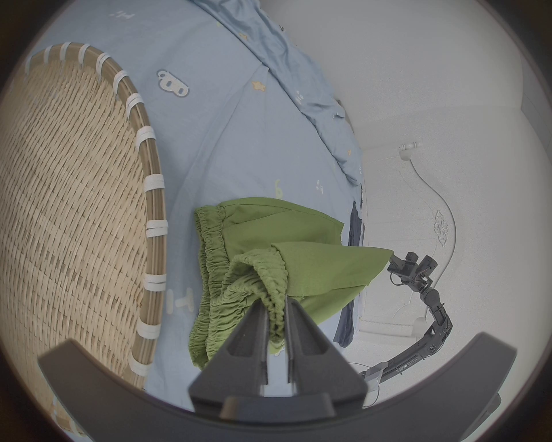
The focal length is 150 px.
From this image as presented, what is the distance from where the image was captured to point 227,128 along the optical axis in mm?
191

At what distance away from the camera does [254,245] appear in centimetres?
19.8

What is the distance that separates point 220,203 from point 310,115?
1.437ft

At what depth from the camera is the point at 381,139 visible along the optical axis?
1100 millimetres

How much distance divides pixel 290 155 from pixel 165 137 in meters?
0.251

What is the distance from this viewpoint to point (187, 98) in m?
0.142

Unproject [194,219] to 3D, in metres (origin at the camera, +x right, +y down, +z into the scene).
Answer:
(-0.088, -0.002, 0.149)

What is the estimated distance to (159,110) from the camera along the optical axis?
0.116 m

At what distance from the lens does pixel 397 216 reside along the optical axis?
84.5 centimetres

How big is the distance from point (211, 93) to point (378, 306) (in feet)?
3.939

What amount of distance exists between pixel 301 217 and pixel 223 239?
183mm

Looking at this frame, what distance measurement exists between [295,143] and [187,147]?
272mm

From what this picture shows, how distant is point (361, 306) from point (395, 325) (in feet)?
0.841

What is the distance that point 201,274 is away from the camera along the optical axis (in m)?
0.146

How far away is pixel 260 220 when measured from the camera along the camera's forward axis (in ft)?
0.713

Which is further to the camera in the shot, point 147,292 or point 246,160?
point 246,160

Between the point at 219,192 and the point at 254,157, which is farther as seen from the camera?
the point at 254,157

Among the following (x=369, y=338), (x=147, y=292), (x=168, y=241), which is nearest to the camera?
(x=147, y=292)

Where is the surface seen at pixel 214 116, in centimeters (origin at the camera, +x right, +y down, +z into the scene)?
(-8.6, -14.6, 17.3)

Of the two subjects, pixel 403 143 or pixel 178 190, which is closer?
pixel 178 190

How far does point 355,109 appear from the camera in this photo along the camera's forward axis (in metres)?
1.173

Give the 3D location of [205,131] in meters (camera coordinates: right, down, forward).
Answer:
(-0.091, -0.115, 0.163)

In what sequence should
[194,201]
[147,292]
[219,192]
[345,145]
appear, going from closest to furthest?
[147,292], [194,201], [219,192], [345,145]
